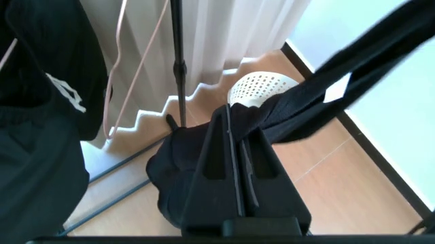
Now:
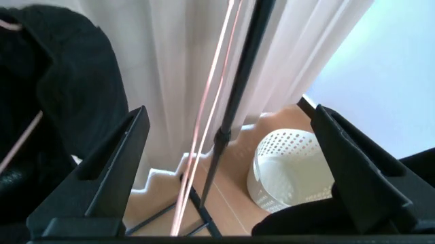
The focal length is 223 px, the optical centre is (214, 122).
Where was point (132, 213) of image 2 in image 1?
[124, 147]
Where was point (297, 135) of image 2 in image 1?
[272, 77]
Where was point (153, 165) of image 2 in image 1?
[141, 106]
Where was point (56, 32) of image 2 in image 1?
out of view
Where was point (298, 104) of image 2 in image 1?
[282, 51]
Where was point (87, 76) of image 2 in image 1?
[50, 12]
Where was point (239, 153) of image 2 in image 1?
[221, 96]
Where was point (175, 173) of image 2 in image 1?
[161, 113]
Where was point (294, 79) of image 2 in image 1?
[274, 22]
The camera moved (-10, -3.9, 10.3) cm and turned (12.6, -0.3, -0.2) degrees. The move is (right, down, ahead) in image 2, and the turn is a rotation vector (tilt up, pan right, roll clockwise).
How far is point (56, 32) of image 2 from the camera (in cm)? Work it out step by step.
Match in image 1: out of view, so can't triangulate
Depth: about 27.4 cm
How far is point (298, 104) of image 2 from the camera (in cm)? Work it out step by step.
Match in image 1: (282, 51)
Lens distortion: small
With the camera's turn undone = (282, 51) rotated by (-12.6, 0.3, 0.2) degrees = (280, 102)
Parallax in x = 280 - 298 = -18 px
Pixels from centre = 280 - 214 = 66 px
Depth = (focal length * move right - pixels from centre * move ahead) / parallax = (223 * (-10) - 66 * 10.3) / (-18) = (-2230 - 679.8) / (-18) = -2909.8 / (-18) = 161.7 cm
